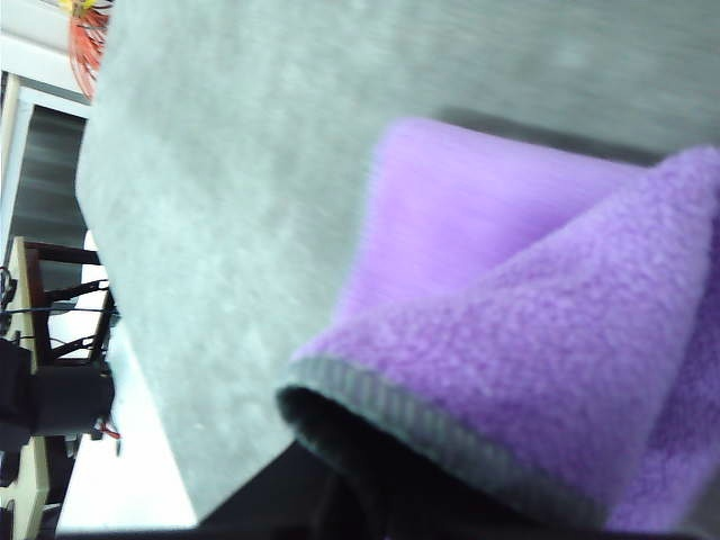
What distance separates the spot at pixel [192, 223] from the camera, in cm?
37.2
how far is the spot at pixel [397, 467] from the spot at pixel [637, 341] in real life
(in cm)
4.4
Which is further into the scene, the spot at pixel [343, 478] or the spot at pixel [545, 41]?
spot at pixel [545, 41]
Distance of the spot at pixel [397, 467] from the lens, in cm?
8.1
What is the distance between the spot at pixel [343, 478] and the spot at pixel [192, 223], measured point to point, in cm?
32.4
